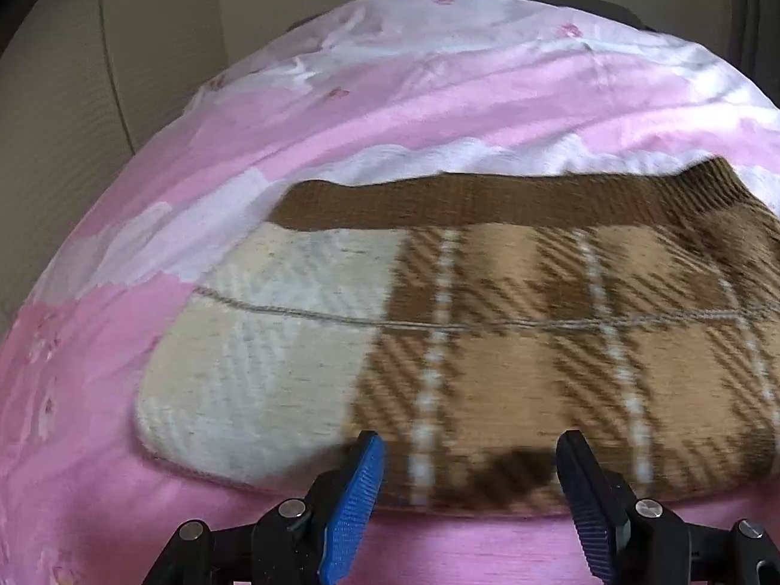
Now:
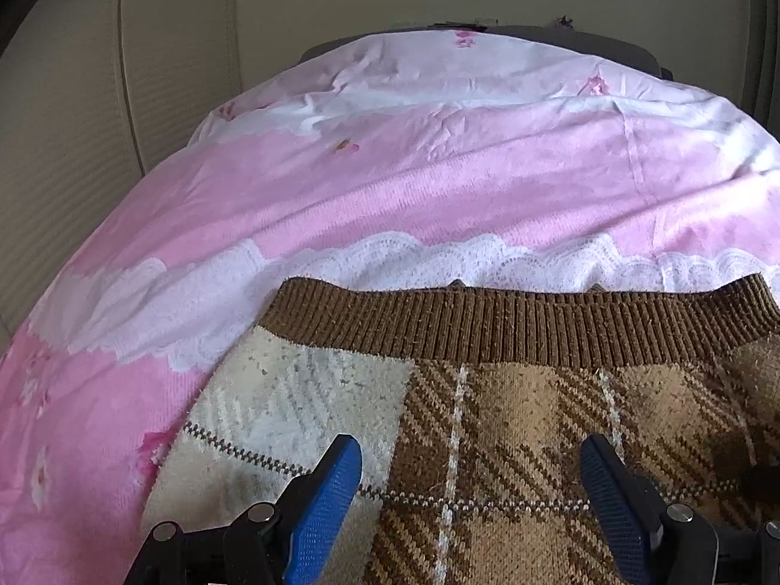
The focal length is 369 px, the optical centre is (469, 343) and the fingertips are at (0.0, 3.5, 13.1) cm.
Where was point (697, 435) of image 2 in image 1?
[670, 272]
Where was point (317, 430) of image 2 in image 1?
[319, 286]
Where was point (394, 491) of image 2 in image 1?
[386, 320]
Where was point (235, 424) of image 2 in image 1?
[245, 288]
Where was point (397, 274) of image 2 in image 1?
[388, 172]
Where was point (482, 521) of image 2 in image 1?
[469, 338]
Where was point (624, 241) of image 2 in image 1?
[592, 141]
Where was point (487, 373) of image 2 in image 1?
[471, 231]
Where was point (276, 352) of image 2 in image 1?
[281, 239]
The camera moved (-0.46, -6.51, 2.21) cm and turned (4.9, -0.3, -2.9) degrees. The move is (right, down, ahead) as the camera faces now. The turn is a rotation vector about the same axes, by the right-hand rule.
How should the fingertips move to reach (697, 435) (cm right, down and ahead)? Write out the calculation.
Match in image 1: (670, 272)
Lens distortion: too large to triangulate
Depth: about 16.2 cm
Right of the camera: about 11.9 cm
Down from the camera: about 4.8 cm
Offset = (right, down, depth) - fingertips = (11.9, 4.8, 16.2) - (0.0, 3.5, 13.1) = (11.9, 1.3, 3.1) cm
Between the fingers? no
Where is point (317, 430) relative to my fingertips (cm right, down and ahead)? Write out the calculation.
Match in image 1: (319, 286)
Lens distortion: too large to triangulate
Depth: about 17.4 cm
Right of the camera: about -7.8 cm
Down from the camera: about 4.5 cm
Offset = (right, down, depth) - fingertips = (-7.8, 4.5, 17.4) - (0.0, 3.5, 13.1) = (-7.8, 1.0, 4.3) cm
Between the fingers? no
